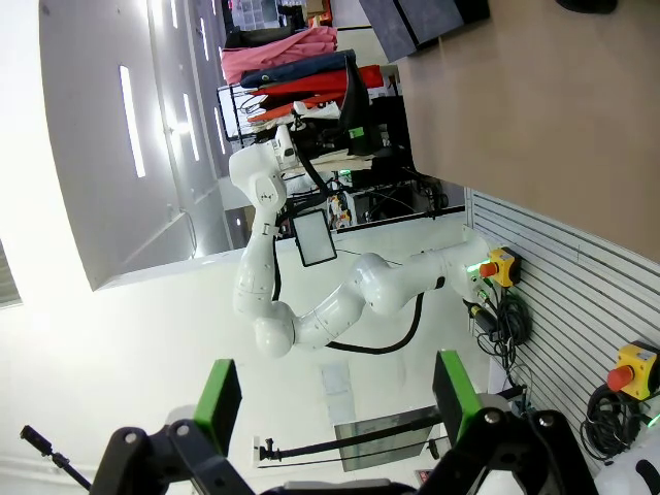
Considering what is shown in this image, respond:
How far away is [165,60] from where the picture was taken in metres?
3.824

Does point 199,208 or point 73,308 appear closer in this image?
point 73,308

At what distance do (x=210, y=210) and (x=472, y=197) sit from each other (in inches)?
186.71

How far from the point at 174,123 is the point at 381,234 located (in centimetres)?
370.7

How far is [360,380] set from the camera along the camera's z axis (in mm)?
2200

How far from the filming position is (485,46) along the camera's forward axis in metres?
0.585

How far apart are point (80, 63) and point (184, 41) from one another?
3.300m

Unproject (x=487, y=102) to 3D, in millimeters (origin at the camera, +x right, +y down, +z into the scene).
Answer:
(308, -293, 645)

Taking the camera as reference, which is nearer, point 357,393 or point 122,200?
point 357,393

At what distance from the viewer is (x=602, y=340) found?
0.604 metres

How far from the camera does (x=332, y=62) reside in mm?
1903

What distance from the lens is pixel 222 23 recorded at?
20.067ft

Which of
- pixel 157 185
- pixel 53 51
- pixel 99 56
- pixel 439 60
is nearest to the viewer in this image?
pixel 439 60

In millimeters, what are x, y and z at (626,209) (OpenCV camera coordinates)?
(383, -55, 372)

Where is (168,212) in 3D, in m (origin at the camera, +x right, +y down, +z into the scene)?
(-1.609, -0.398, 3.490)

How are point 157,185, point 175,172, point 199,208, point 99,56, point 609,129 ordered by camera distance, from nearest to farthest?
point 609,129 → point 99,56 → point 157,185 → point 175,172 → point 199,208

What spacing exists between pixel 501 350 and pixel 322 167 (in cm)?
146.5

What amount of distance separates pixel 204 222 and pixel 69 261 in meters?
3.261

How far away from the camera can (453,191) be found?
294.7 cm

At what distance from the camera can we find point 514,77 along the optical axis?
1.761ft

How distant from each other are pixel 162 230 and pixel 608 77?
3.462 meters

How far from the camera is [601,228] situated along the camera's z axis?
429 mm

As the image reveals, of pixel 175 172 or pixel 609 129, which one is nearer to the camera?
pixel 609 129
